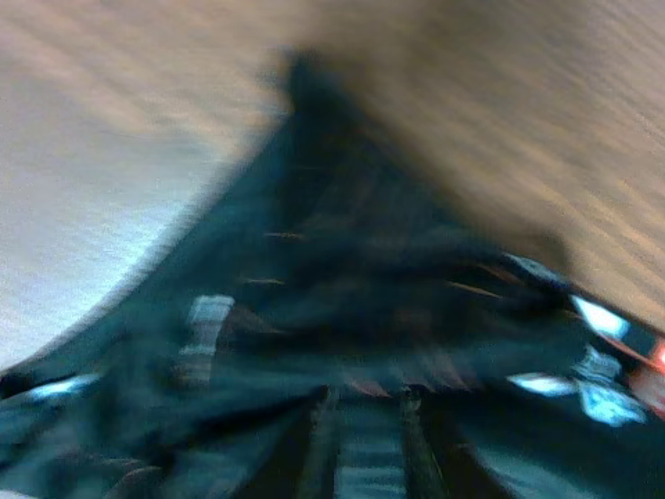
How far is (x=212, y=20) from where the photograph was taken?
164 millimetres

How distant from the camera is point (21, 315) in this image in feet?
0.600

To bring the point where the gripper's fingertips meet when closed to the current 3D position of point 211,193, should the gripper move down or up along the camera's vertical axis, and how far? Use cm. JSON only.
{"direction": "up", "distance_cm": 5.5}

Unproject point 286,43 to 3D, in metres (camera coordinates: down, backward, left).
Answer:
(-0.075, -0.167, 0.017)

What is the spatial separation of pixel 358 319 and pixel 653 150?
14.6 centimetres

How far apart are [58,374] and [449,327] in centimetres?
15.7

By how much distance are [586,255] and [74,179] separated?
210 mm

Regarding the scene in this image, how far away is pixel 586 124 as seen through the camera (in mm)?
178

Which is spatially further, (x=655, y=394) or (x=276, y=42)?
(x=655, y=394)

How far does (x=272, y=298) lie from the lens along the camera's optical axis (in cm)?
18.3

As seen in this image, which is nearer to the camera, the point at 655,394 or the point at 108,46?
the point at 108,46

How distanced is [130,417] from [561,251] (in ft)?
0.627

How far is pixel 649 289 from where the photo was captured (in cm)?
19.5

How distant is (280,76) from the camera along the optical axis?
169mm

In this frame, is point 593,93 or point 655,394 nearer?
point 593,93

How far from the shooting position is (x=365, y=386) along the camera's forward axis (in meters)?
0.188

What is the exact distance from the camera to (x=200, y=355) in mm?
183

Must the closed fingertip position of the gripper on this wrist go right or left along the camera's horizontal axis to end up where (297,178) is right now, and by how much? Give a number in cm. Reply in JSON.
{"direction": "left", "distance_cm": 2.0}

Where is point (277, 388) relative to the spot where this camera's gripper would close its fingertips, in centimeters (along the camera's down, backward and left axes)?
(2.3, -9.1, 2.9)

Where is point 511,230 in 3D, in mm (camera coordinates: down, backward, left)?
(-8, -186, -77)

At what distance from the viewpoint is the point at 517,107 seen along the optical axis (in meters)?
0.175

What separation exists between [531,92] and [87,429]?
220 millimetres

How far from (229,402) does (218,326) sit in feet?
0.104

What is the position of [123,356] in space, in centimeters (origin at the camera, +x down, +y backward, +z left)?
(4.2, -18.2, 8.1)

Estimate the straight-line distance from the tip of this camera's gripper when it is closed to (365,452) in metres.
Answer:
0.115
